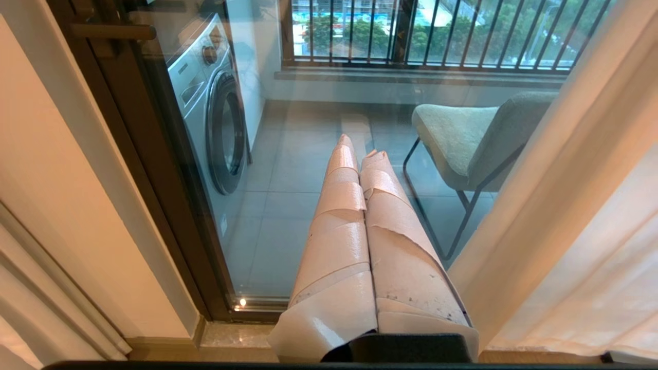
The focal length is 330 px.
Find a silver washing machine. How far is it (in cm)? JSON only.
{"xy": [202, 72], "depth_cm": 59.4}
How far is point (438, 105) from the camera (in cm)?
63.3
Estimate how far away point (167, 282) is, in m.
0.862
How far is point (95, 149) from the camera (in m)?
0.577
